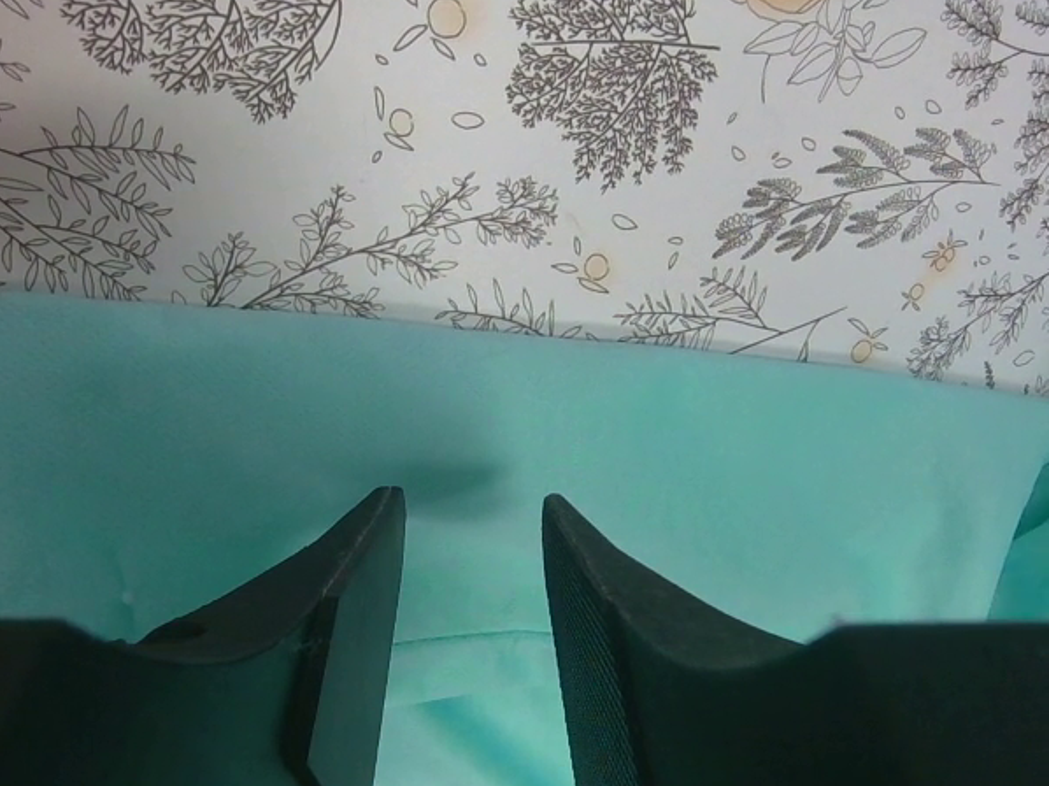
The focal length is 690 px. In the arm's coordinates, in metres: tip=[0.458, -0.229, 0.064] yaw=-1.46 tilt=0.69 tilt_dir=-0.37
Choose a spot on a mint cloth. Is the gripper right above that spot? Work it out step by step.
Mint cloth: at (130, 458)
Spot straight below the gripper: (422, 457)
Gap right in the picture ~ -0.070 m
Gap up in the picture ~ 0.006 m
Picture right, in the arm's axes = (cos(yaw), sin(yaw)) = (cos(-1.46), sin(-1.46)) = (0.111, -0.994)
Picture up, in the arm's axes = (-sin(yaw), cos(yaw)) = (0.994, 0.111)
Move = gap right * picture right + gap up * picture up = -0.070 * (0.111, -0.994) + 0.006 * (0.994, 0.111) = (-0.002, 0.070) m
New position = tip + move = (0.458, -0.229) + (-0.002, 0.070) = (0.456, -0.159) m
Distance to move = sqrt((-0.002)**2 + 0.070**2) = 0.070 m
Lined up (within 0.02 m)? 0.070 >= 0.02, so no
